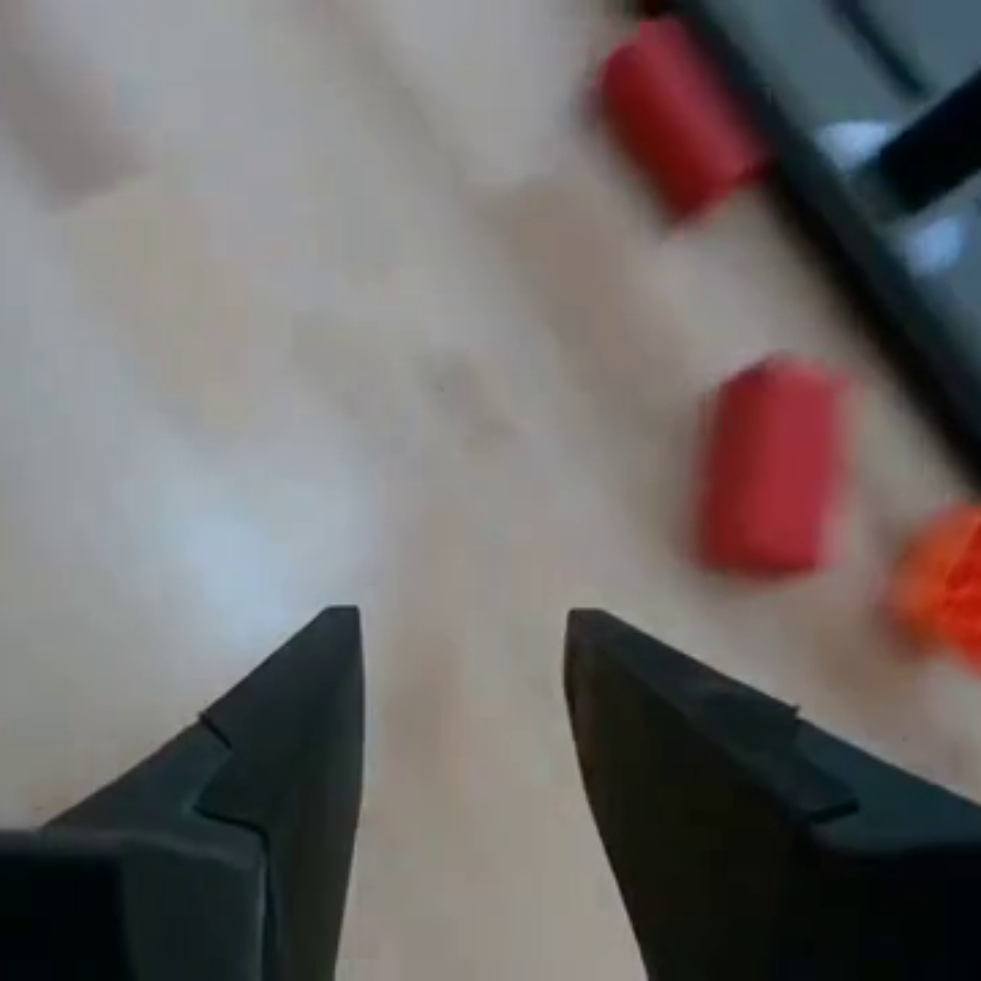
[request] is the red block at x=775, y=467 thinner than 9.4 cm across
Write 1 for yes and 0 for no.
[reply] 1
